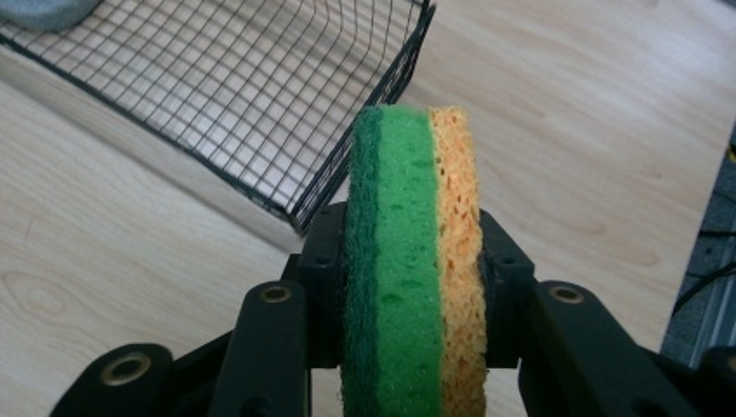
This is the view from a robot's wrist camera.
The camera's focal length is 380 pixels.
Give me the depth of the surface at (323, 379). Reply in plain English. The range from the camera to the surface at (323, 379) is 9.2 inches.
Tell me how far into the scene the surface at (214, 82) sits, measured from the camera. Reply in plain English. The surface at (214, 82) sits 10.6 inches from the camera.
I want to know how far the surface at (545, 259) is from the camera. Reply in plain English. Judging by eye, the surface at (545, 259) is 10.2 inches from the camera.
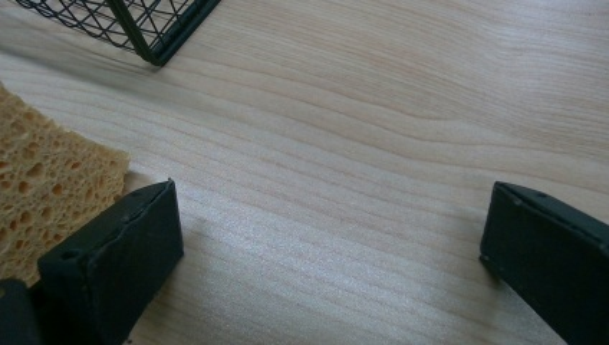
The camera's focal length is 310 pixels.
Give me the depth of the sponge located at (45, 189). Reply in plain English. The range from the camera to the sponge located at (45, 189) is 2.9 inches.
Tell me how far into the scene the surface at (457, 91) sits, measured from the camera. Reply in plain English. The surface at (457, 91) sits 4.9 inches from the camera.
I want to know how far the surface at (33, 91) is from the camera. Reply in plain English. Judging by eye, the surface at (33, 91) is 4.9 inches from the camera.
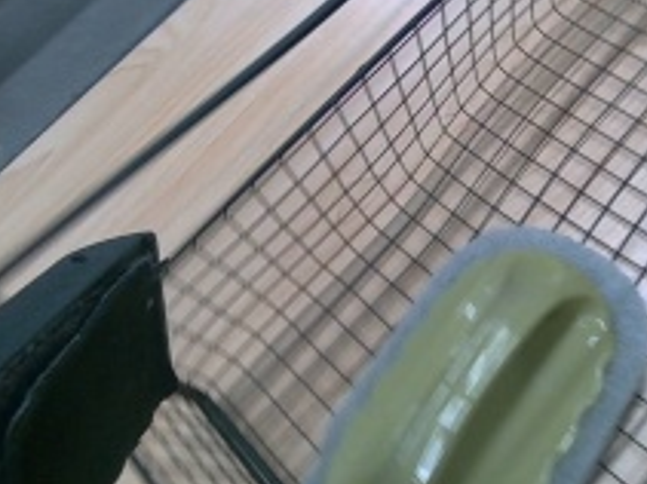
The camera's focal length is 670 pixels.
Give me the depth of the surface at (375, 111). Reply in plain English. The range from the camera to the surface at (375, 111) is 11.9 inches.
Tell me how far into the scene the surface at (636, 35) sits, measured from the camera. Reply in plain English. The surface at (636, 35) sits 10.8 inches from the camera.
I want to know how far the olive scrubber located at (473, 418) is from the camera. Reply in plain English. Judging by eye, the olive scrubber located at (473, 418) is 7.4 inches from the camera.
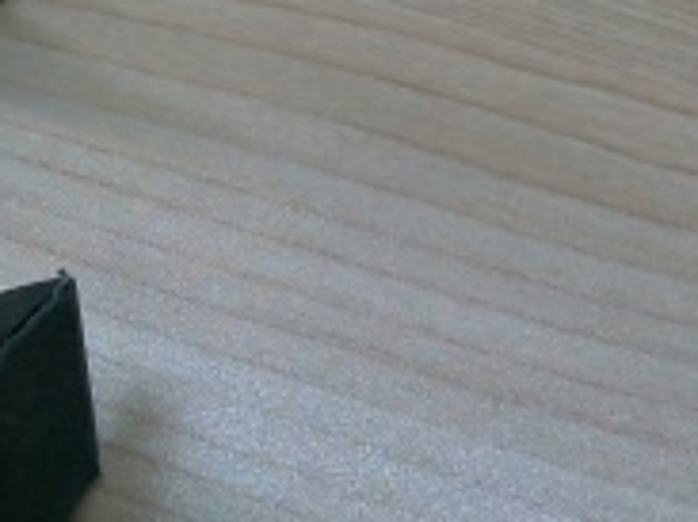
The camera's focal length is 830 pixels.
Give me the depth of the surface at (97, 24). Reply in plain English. The range from the camera to the surface at (97, 24) is 5.1 inches.
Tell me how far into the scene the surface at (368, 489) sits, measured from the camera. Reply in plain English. The surface at (368, 489) sits 3.8 inches from the camera.
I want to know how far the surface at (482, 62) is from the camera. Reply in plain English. Judging by eye, the surface at (482, 62) is 4.7 inches from the camera.
